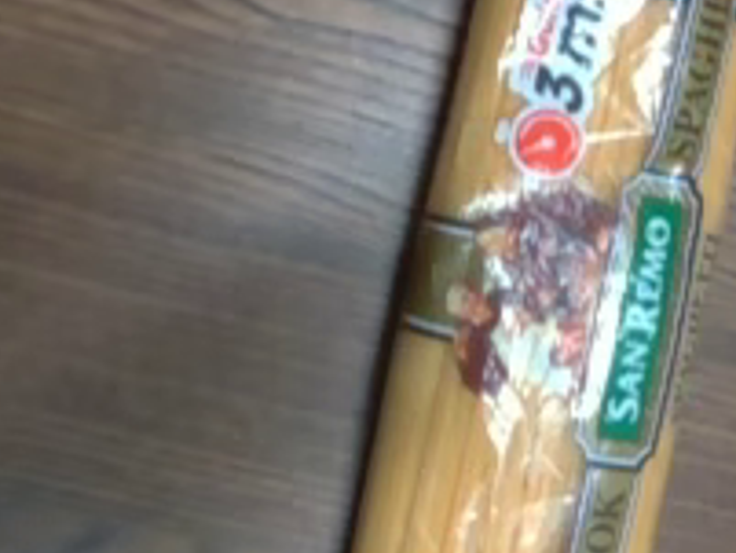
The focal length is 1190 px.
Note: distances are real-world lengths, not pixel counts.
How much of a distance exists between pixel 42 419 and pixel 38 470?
14mm

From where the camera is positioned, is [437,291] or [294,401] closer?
[437,291]

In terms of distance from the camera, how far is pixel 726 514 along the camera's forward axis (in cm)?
36.6

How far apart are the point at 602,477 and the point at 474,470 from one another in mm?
35

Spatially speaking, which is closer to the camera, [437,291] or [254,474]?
[437,291]

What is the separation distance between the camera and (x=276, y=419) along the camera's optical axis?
0.35 m

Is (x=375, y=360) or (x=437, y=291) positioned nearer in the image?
(x=437, y=291)

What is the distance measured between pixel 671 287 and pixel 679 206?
0.02 m

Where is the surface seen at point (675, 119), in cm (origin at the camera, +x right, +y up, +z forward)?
(8.4, 4.3, 31.6)

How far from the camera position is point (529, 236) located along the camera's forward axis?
12.48 inches

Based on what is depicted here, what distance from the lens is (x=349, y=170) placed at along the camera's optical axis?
0.34 m

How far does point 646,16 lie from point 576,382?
10.0 centimetres

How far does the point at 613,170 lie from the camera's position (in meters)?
0.32

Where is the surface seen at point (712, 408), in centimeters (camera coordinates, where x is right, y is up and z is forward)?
(10.5, -4.0, 36.2)

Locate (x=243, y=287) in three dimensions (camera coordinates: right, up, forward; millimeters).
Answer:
(-34, -2, 345)

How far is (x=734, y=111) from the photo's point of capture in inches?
12.83

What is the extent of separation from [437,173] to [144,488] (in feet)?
0.40

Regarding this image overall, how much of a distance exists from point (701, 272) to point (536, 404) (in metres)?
0.06

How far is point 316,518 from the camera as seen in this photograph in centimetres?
35.5

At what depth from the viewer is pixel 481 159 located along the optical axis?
1.042 feet

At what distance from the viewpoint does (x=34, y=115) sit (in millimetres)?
335
